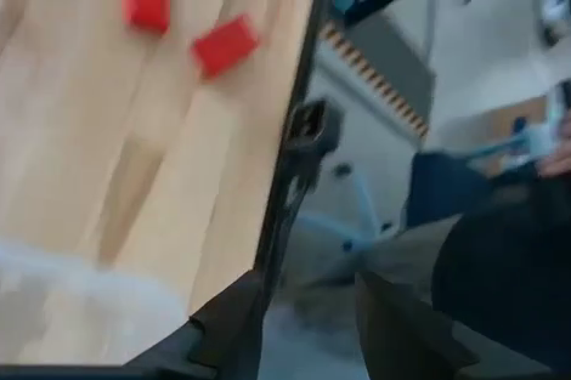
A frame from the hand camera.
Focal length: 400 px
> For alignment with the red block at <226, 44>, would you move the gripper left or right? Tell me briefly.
Left!
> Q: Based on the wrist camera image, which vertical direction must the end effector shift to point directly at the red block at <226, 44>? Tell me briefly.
Needs to go up.
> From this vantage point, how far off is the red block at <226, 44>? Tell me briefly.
Around 32.6cm.
